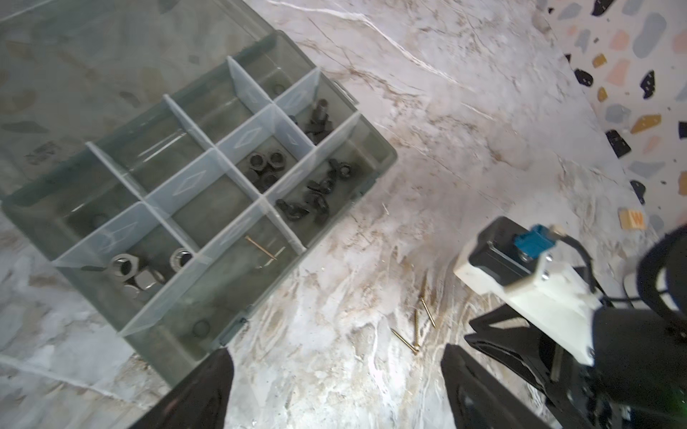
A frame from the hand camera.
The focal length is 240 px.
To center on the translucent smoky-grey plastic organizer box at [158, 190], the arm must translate left.
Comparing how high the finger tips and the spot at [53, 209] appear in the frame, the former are lower.
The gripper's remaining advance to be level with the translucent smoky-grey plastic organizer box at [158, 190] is 5.5 inches.
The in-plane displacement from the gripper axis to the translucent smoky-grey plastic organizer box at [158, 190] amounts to 6.0 inches to the left and 0.8 inches up.
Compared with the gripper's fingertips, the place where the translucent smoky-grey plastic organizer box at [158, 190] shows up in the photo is higher.
